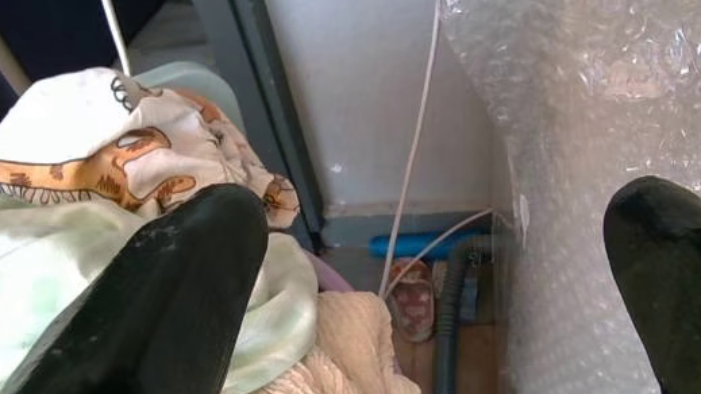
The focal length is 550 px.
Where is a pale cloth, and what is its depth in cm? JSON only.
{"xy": [89, 135], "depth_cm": 26.6}
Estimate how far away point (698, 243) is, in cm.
7.5
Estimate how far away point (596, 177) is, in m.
0.197
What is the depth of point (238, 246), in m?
0.092
